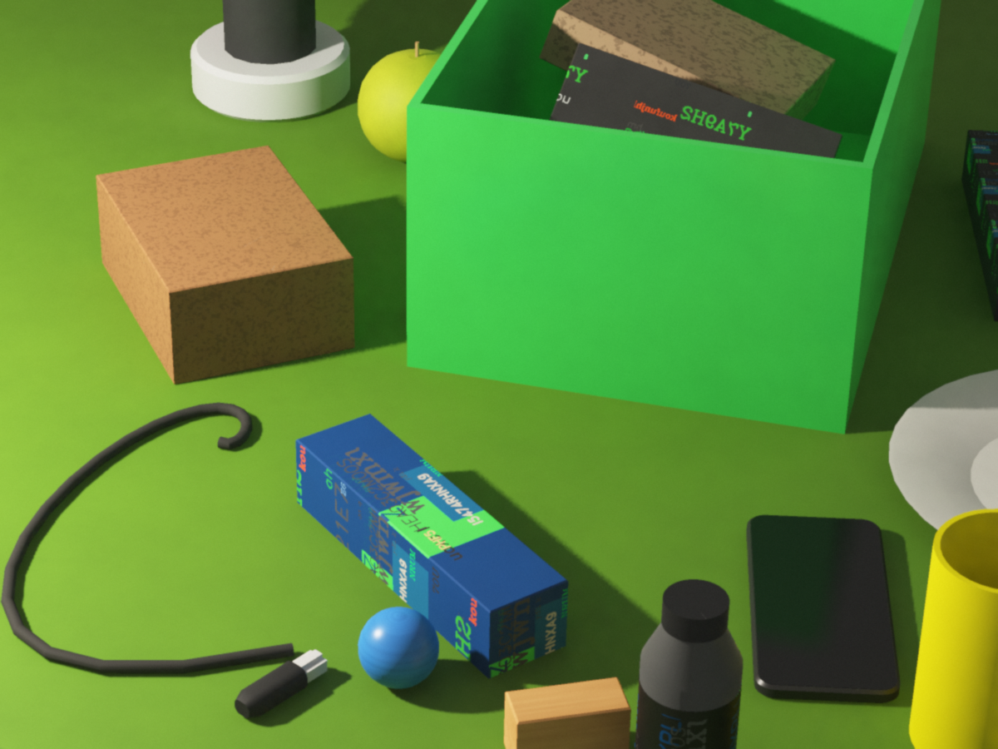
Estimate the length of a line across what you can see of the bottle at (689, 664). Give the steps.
True span ≈ 4.6 cm
Edge pixels: (640, 662), (742, 668)
Span in pixels = √((742 - 640)² + (668 - 662)²) = 102 px
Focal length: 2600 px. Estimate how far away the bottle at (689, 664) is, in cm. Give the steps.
Depth = focal length · true span / span in pixels = 2600 · 4.6 / 102 = 117.3 cm
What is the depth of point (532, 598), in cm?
127.8
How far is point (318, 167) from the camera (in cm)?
174.6
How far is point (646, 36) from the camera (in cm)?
159.9
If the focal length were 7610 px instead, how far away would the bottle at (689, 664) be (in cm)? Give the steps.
Depth = focal length · true span / span in pixels = 7610 · 4.6 / 102 = 343.2 cm
